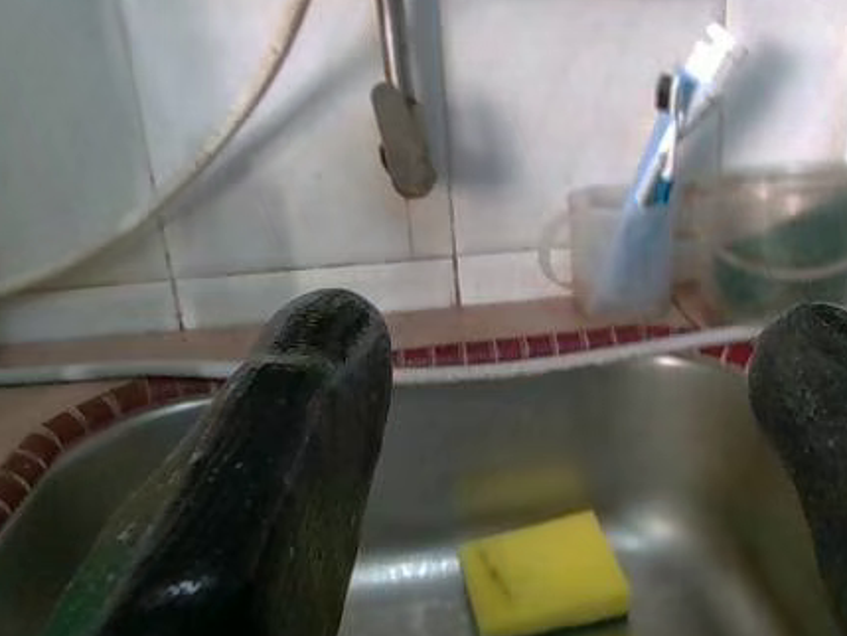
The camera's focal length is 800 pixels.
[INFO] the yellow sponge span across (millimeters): 95
